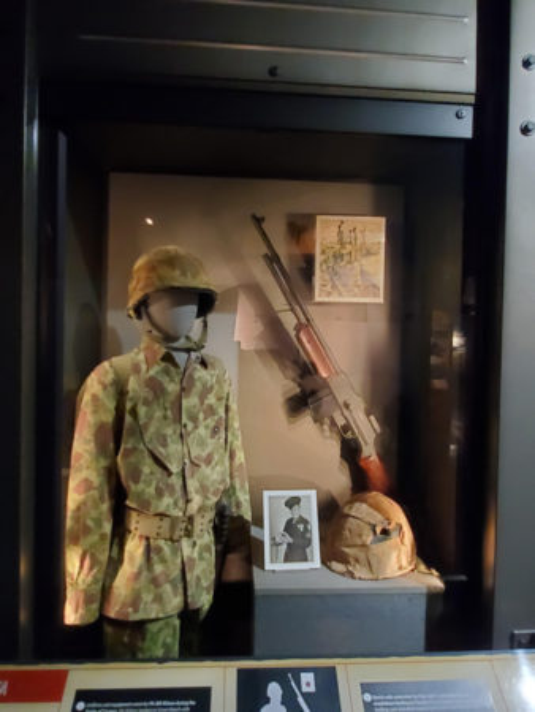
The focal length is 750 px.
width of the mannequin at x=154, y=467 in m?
around 0.51 m
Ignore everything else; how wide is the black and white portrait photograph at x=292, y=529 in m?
around 0.17 m
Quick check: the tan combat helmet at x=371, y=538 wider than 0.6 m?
no
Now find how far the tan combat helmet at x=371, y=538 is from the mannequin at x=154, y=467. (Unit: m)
around 0.74 m
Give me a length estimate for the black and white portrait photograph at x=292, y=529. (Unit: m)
around 0.25 m
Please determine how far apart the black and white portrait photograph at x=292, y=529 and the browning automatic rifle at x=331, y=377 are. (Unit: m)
around 0.51 m
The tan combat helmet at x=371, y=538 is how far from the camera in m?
around 2.40 m
